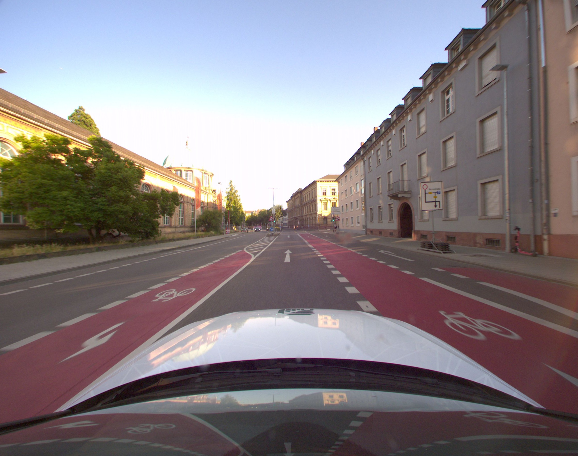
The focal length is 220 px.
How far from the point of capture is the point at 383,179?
973 inches

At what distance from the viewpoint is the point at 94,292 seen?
5.48 metres

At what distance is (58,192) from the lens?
1239cm

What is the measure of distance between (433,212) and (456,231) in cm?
271

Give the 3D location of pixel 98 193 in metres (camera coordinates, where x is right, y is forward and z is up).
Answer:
(-14.02, 15.61, 2.39)

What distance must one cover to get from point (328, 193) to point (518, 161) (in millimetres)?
63460

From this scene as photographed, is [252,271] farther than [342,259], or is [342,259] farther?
[342,259]

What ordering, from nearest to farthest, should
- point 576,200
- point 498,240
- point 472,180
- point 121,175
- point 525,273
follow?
point 525,273
point 576,200
point 498,240
point 472,180
point 121,175

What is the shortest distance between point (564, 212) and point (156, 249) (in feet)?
72.2

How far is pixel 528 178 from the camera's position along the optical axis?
31.1 ft

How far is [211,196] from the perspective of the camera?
52.3m

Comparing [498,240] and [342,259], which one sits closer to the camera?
[342,259]

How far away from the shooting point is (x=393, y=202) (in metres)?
22.7

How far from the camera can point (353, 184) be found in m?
36.4

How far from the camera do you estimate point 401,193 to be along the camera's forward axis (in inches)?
750

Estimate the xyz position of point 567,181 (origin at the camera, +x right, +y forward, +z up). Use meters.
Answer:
(10.46, 8.24, 1.70)

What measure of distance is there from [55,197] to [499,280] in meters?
20.4

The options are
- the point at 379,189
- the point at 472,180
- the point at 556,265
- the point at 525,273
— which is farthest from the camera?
the point at 379,189

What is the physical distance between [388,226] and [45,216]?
27.1 m

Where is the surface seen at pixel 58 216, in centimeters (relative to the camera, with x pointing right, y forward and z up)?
(-1364, 1258, 61)

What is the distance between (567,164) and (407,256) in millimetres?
6545

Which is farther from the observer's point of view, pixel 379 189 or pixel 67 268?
pixel 379 189

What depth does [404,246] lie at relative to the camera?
48.2 feet
